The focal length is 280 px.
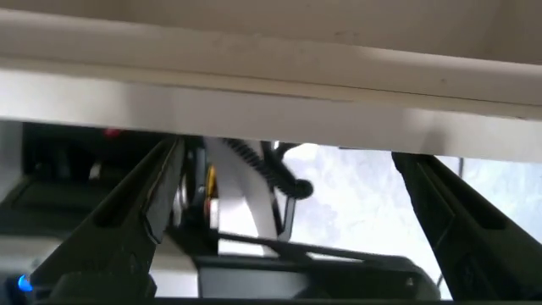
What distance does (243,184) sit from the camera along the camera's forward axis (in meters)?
0.502

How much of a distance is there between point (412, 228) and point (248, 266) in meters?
0.817

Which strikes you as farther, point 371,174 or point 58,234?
point 371,174

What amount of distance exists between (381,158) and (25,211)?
74.4cm

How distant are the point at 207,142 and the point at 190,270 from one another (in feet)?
0.801

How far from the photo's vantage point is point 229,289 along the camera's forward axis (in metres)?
0.254

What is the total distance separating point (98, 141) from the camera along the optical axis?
0.463 metres

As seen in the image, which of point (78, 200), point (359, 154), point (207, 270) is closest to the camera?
point (207, 270)

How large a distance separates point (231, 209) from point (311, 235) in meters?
0.472

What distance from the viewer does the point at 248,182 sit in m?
0.501

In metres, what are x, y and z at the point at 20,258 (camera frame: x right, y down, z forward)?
(-0.230, 0.099, 0.256)

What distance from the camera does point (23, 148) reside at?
448 millimetres

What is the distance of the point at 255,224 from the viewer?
1.774 ft

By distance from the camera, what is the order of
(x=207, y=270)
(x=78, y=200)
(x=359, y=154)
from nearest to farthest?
(x=207, y=270)
(x=78, y=200)
(x=359, y=154)

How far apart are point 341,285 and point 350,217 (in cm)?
65.1

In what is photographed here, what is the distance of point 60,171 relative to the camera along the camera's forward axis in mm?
469

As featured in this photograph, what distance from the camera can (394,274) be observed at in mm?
254

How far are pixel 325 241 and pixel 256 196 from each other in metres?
0.500

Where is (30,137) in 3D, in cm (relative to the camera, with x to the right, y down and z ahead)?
(-39.4, -2.4, 45.6)

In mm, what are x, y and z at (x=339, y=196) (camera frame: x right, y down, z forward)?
(213, 134, 830)

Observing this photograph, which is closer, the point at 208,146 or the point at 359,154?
the point at 208,146

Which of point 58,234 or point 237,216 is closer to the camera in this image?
point 58,234

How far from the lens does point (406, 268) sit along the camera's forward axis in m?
0.258
